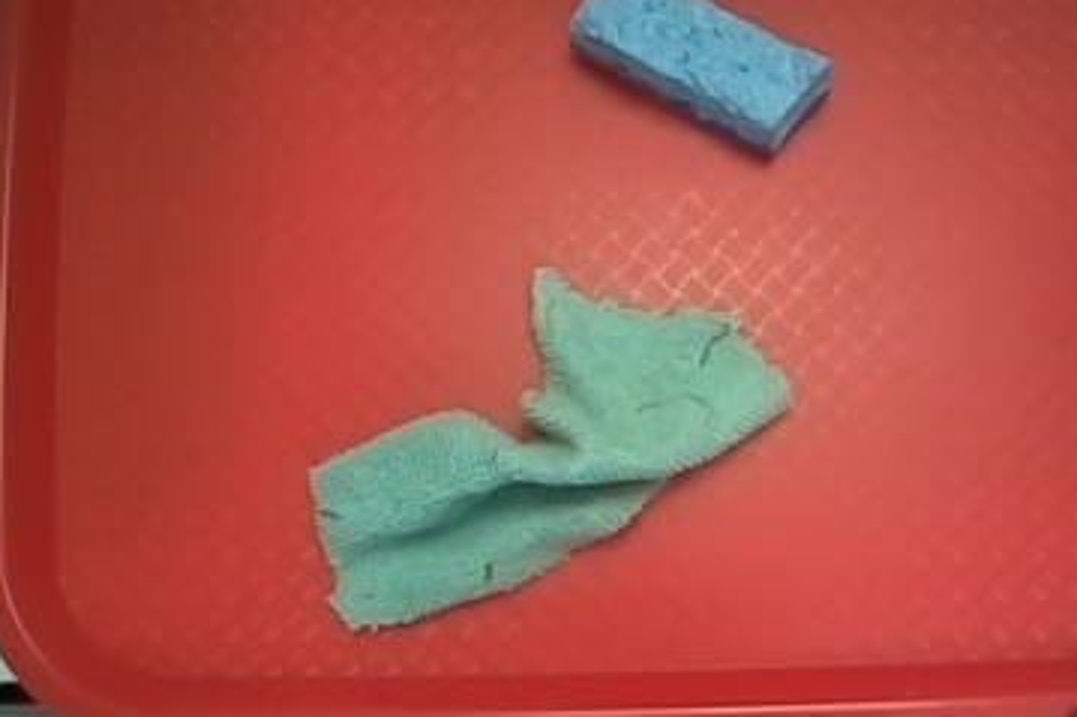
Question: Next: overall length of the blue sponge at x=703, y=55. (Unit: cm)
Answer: I'd put the blue sponge at x=703, y=55 at 7.2 centimeters.

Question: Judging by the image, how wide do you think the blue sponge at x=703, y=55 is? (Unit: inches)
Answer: Roughly 1.2 inches.

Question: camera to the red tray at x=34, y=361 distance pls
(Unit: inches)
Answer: The camera is 11.0 inches from the red tray at x=34, y=361.

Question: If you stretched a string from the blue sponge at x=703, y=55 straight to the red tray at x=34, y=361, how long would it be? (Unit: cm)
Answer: The distance is about 21.3 centimeters.

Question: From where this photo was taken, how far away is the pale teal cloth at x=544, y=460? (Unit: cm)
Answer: About 26.5 centimeters.

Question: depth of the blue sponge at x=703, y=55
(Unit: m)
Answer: It's 0.277 meters away.

